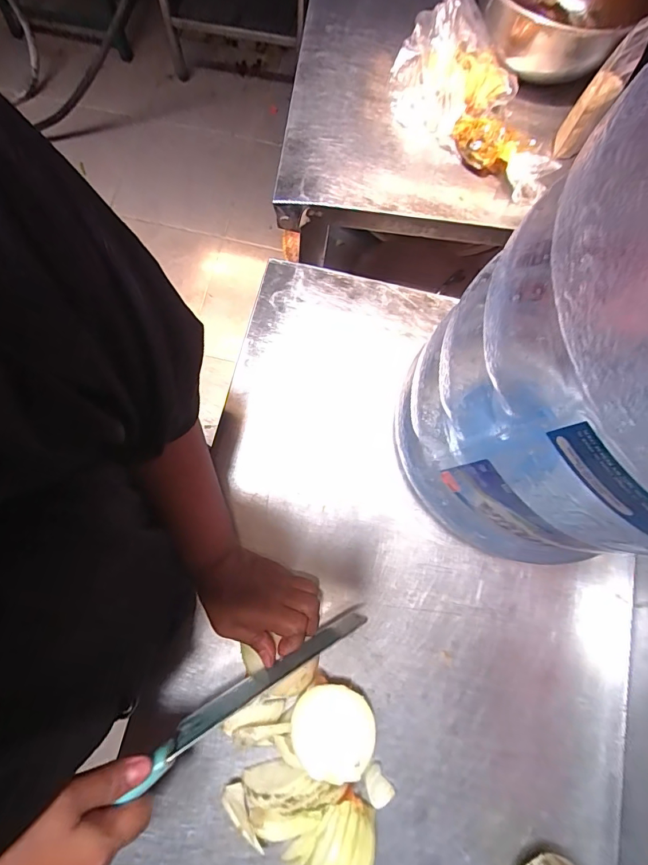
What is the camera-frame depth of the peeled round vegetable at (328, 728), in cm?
40.4
